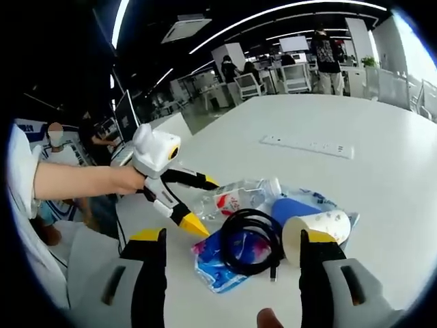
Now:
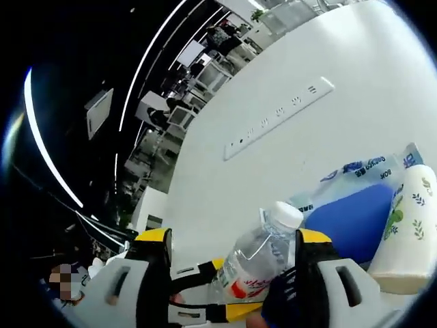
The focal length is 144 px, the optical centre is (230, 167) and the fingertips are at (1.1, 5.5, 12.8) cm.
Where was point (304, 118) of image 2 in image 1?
[320, 158]
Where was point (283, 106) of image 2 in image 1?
[317, 143]
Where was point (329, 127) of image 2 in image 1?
[326, 172]
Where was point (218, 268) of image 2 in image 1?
[214, 183]
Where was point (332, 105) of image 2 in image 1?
[340, 165]
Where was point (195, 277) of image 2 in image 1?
[192, 177]
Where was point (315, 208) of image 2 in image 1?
[287, 197]
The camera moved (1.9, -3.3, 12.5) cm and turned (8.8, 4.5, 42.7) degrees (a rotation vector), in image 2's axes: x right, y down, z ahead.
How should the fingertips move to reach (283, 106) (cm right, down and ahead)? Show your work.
In image 1: (317, 143)
Lens distortion: too large to triangulate
Depth ≈ 26.7 cm
Right of the camera ≈ 11.2 cm
Down from the camera ≈ -12.8 cm
Offset = (right, down, depth) − fingertips = (11.2, -12.8, 26.7) − (1.1, 5.5, 12.8) = (10.1, -18.3, 13.9) cm
Between the fingers? no
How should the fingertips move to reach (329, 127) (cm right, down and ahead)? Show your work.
In image 1: (326, 172)
Lens distortion: too large to triangulate
Depth ≈ 16.7 cm
Right of the camera ≈ 14.4 cm
Down from the camera ≈ -5.8 cm
Offset = (right, down, depth) − fingertips = (14.4, -5.8, 16.7) − (1.1, 5.5, 12.8) = (13.3, -11.3, 3.9) cm
Between the fingers? no
